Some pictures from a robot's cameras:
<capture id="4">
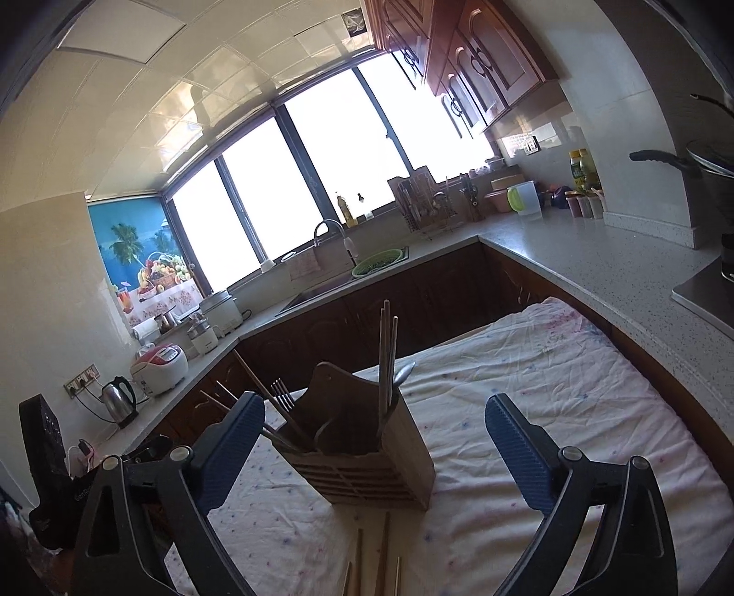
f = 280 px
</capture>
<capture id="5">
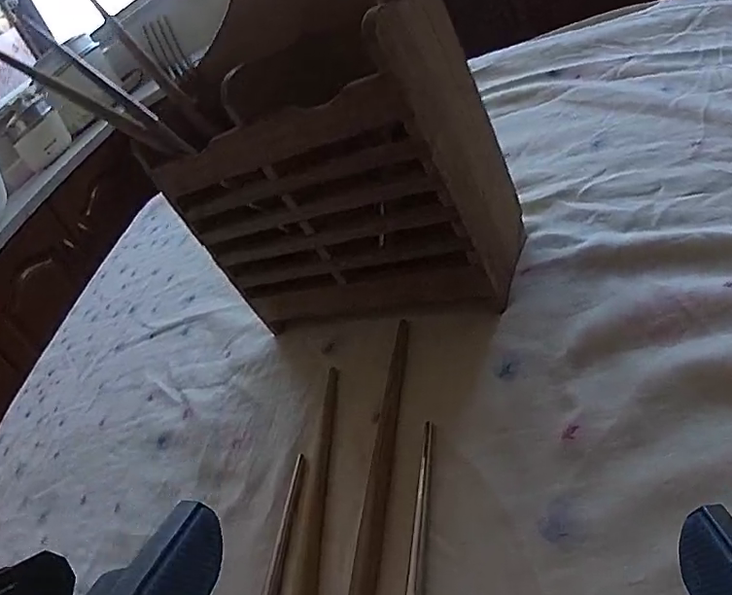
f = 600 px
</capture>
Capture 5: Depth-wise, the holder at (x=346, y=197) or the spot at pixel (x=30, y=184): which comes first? holder at (x=346, y=197)
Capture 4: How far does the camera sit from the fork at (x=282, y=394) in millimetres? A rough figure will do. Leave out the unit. 323
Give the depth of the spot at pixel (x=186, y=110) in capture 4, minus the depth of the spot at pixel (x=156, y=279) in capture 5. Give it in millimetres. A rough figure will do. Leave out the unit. 652
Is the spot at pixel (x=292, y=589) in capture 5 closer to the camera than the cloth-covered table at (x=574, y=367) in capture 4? yes
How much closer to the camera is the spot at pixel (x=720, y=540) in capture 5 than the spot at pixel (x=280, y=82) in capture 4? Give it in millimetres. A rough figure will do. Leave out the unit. 1370
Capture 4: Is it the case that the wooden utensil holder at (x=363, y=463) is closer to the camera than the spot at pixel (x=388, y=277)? yes
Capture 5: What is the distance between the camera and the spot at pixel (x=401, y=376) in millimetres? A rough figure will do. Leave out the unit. 255
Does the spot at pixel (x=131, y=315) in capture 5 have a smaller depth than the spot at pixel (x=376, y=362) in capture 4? yes
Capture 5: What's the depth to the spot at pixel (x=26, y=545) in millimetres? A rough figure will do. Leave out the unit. 303
